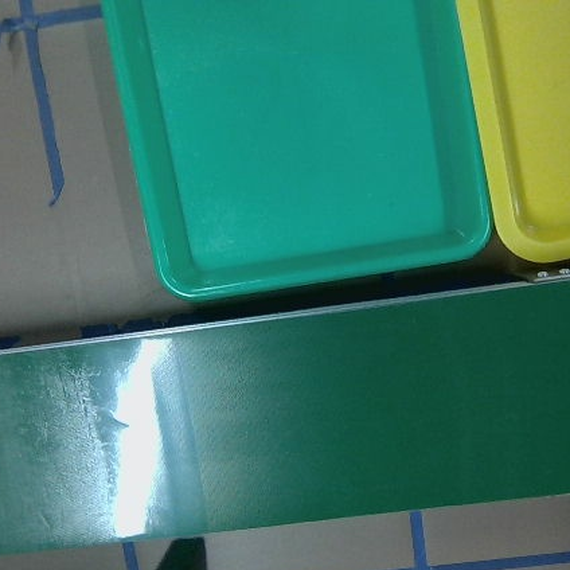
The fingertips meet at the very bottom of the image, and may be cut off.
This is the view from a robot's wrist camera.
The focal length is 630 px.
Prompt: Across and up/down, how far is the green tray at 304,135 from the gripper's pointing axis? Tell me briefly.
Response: Move 4.5 centimetres to the left and 16.3 centimetres up.

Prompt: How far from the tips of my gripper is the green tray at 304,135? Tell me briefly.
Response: Around 36.8 centimetres, I'd say.

